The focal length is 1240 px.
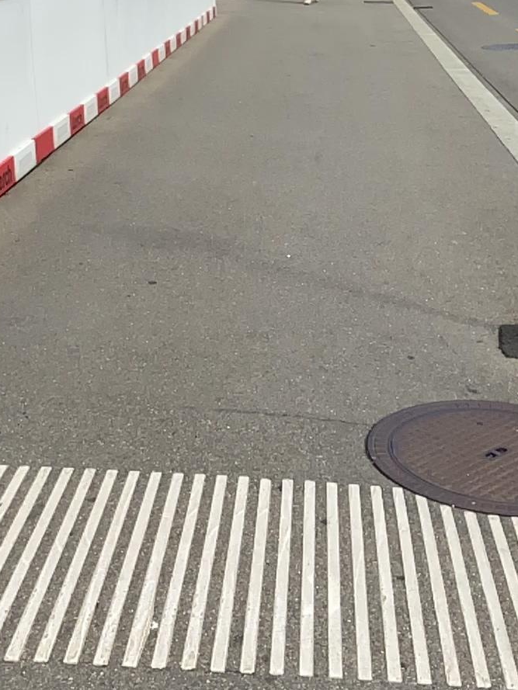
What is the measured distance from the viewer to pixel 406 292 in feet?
15.9

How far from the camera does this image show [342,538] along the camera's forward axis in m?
3.10

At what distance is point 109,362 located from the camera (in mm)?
4162

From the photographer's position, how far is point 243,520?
3171 millimetres

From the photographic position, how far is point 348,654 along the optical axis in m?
2.62

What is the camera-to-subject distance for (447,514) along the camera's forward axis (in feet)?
10.7
